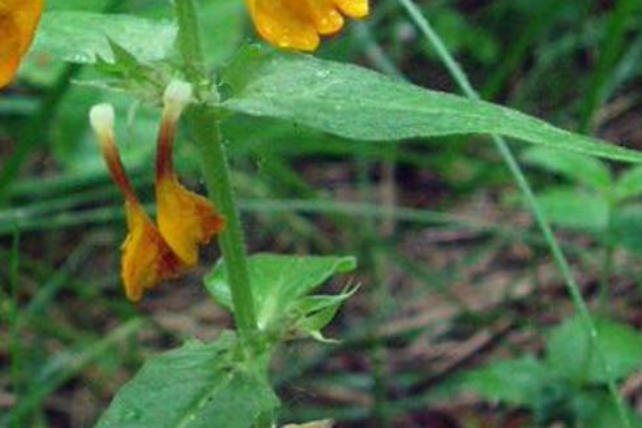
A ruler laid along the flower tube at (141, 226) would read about 0.017 m.
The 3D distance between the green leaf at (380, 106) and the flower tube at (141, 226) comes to 0.025 m.
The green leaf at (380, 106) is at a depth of 0.194 m.
